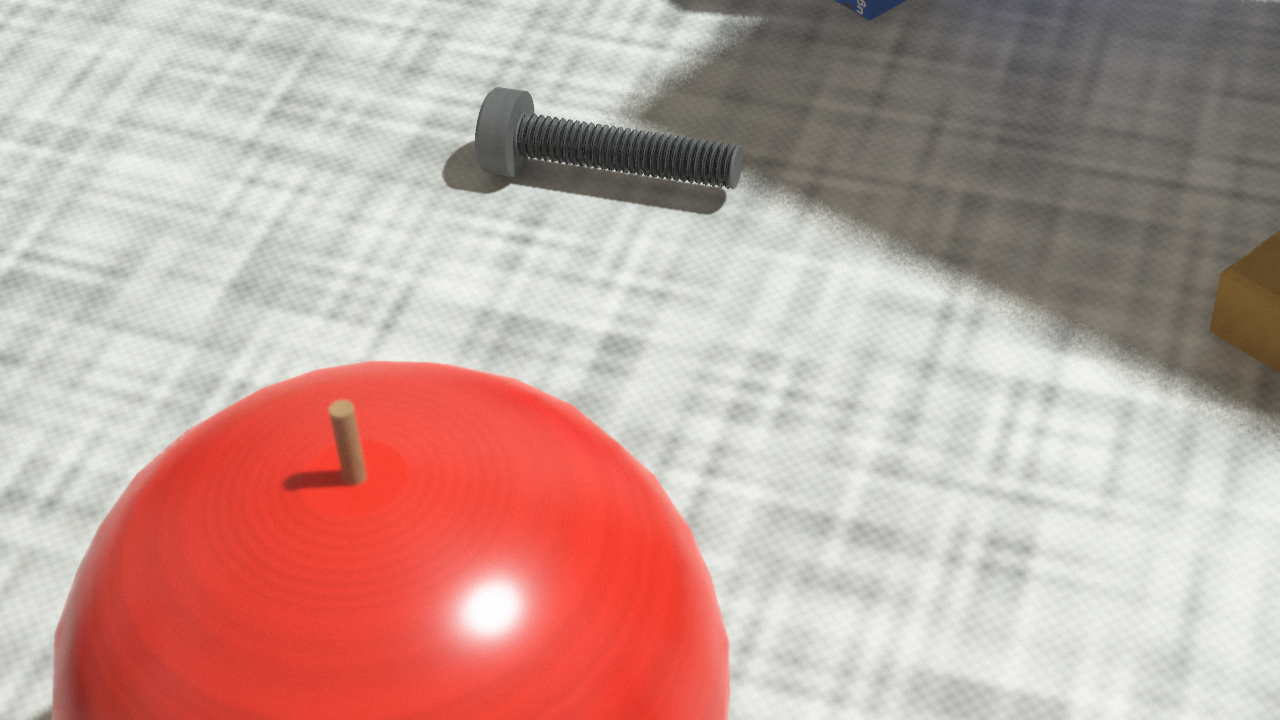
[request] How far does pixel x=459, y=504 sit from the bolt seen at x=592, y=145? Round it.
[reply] around 6 inches
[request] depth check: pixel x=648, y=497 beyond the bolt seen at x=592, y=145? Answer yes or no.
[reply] no
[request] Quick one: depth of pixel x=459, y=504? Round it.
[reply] around 9 inches
